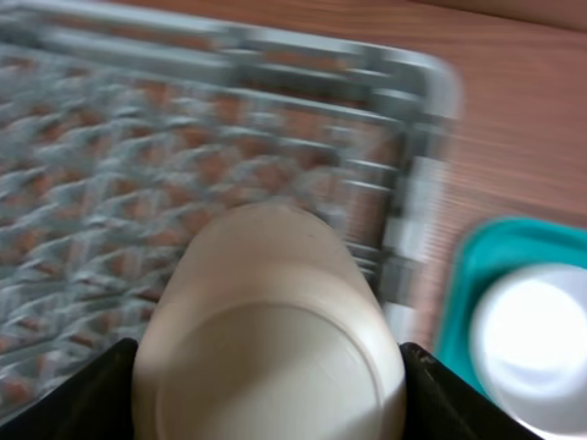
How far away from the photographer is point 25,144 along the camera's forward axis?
0.363 metres

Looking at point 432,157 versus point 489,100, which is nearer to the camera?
point 432,157

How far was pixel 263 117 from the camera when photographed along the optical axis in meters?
0.362

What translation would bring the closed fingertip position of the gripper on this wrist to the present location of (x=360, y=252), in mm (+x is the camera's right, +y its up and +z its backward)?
(63, 6, -247)

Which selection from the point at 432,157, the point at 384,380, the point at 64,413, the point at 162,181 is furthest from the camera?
the point at 162,181

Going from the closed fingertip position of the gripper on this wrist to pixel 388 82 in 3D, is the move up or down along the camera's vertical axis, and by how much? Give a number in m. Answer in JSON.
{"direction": "up", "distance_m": 0.137}

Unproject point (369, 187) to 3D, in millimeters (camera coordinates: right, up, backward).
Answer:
(66, 28, -352)

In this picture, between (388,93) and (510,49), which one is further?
(510,49)

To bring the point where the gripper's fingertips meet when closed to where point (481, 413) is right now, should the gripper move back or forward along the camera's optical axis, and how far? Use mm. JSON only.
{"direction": "back", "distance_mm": 31}

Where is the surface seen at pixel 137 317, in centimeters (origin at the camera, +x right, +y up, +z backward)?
(-13.7, -8.5, -34.0)

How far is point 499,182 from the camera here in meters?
0.356

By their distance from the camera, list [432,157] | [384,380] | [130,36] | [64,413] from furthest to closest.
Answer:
[130,36]
[432,157]
[384,380]
[64,413]

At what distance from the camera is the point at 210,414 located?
0.079 metres

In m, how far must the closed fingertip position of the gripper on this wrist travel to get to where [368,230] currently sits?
0.266

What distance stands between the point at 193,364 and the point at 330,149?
29.7cm

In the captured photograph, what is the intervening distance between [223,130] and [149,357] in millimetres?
307

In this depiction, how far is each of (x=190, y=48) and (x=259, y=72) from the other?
60 mm

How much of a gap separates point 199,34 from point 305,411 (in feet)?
0.905

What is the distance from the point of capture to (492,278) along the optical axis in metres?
0.346

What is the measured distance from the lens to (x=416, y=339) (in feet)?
1.130

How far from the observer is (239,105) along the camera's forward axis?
1.195 ft

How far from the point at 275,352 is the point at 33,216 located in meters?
0.366

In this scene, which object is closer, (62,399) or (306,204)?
(62,399)

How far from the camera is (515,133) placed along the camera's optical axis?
361mm

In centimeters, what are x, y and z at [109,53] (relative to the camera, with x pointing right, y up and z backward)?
(-15.5, 14.0, -32.3)

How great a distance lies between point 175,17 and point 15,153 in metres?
0.218

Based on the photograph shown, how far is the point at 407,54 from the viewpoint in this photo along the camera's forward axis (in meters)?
0.269
